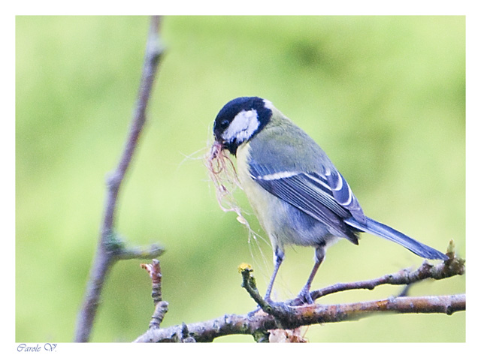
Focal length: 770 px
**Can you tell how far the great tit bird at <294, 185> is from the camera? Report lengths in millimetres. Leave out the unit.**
404

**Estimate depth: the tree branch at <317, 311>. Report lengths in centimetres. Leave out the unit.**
36.0

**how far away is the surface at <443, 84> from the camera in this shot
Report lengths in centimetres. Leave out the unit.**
41.3

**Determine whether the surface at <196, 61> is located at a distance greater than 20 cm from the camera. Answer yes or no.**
Yes.

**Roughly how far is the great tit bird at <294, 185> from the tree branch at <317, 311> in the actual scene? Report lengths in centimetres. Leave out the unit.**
7.4

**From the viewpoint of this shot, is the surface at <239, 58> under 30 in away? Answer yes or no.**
Yes.

